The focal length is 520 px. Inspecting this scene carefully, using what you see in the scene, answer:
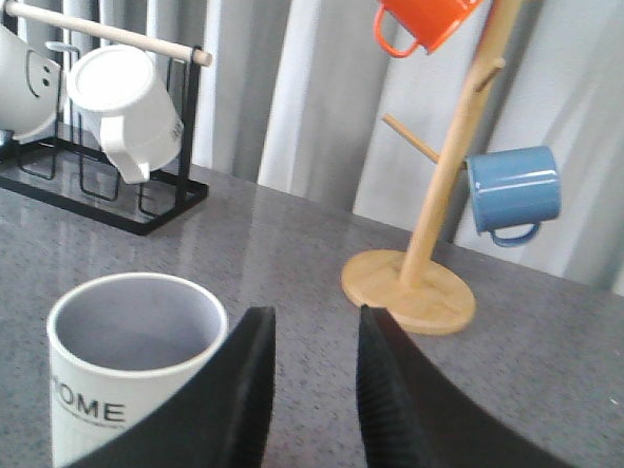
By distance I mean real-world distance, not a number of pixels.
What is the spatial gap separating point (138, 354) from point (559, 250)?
49.8cm

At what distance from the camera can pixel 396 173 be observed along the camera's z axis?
2.079 ft

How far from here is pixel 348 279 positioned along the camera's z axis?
1.642 ft

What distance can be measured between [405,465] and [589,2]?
55.1 cm

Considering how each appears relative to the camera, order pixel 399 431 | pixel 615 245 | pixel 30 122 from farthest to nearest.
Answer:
pixel 615 245 > pixel 30 122 > pixel 399 431

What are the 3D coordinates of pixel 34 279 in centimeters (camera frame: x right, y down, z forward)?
(-22.3, 3.6, 42.5)

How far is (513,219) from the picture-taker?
44.2cm

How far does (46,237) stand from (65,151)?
0.21 m

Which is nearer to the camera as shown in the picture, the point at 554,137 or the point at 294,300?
the point at 294,300

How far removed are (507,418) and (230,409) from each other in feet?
1.21

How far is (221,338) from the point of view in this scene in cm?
25.7

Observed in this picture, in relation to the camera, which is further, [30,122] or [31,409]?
[30,122]

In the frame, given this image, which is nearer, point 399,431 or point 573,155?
point 399,431

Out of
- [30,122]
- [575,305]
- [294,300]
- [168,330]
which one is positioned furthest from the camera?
[575,305]

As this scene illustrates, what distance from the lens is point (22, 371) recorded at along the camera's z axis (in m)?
0.34

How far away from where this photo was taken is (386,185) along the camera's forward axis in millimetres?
647

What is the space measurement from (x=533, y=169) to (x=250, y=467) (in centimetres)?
40.7

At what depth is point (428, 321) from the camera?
0.46 meters

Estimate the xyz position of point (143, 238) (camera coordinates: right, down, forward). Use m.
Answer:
(-0.166, 0.004, 0.515)

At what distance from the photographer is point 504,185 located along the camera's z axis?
43.1 cm

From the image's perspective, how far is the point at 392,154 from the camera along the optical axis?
63.0 cm

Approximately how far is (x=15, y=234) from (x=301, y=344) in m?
0.28

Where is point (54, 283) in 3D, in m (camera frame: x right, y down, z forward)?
(-0.207, 0.040, 0.424)
